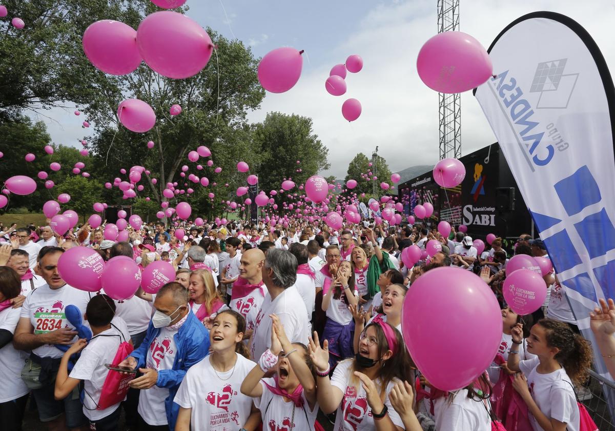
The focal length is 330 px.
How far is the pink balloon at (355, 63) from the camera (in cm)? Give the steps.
Endpoints: (354, 54), (354, 73)
True span ≈ 31.5 cm
Span in the image = 73 − 54 = 19 px
Distance from the camera = focal length × true span ÷ span in the image = 330 × 31.5 ÷ 19 = 547.1 cm
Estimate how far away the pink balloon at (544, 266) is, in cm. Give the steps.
Endpoints: (535, 256), (544, 275)
True span ≈ 29.2 cm
Span in the image = √((544 − 535)² + (275 − 256)²) = 21 px
Distance from the camera = focal length × true span ÷ span in the image = 330 × 29.2 ÷ 21 = 458.9 cm
